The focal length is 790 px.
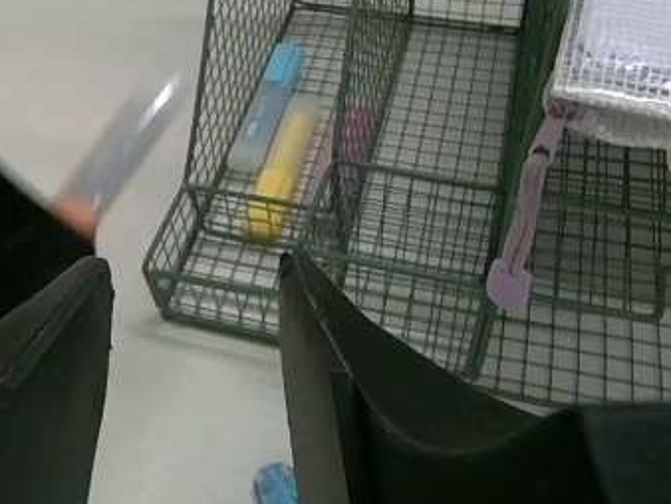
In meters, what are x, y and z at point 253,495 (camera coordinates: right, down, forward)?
(-0.040, 0.115, 0.383)

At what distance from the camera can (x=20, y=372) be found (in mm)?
87

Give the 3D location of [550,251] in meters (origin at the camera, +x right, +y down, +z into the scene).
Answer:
(0.121, -0.002, 0.470)

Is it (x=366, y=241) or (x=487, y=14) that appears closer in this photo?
(x=366, y=241)

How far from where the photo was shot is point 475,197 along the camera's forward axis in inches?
19.47

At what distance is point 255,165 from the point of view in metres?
0.497

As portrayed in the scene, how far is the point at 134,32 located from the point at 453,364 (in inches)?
14.77

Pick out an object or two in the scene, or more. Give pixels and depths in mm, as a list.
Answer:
- yellow marker (282, 169): 483 mm

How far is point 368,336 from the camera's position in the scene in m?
0.103

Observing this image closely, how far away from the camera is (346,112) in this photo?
41.4 cm

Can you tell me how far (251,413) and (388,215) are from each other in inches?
5.92

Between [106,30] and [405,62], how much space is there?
0.811 ft

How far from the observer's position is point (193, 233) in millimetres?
478

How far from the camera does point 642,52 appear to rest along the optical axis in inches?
8.79

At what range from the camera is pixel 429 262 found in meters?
0.467

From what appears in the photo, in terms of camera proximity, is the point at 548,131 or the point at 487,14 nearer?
the point at 548,131

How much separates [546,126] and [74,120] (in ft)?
1.341

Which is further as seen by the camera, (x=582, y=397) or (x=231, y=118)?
(x=231, y=118)
